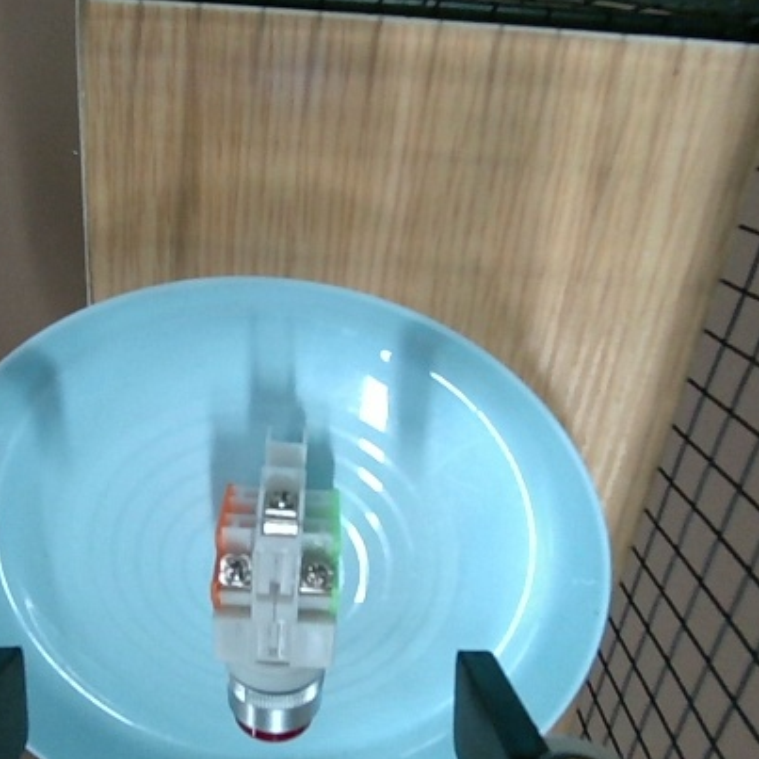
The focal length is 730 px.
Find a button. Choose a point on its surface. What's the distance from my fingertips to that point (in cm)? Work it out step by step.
Where the fingertips would meet: pixel (240, 690), depth ≈ 16.4 cm
Button: pixel (277, 586), depth ≈ 16.9 cm
Ahead = object depth - fingertip depth = 16.9 - 16.4 = 0.5 cm
Right of the fingertips ≈ 0.8 cm
Down from the fingertips ≈ -2.3 cm
Total distance = √(ahead² + right² + down²) = √(0.5² + 0.8² + (-2.3)²) = 2.5 cm
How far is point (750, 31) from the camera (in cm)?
15.8
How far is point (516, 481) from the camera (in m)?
0.190
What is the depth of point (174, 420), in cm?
19.3
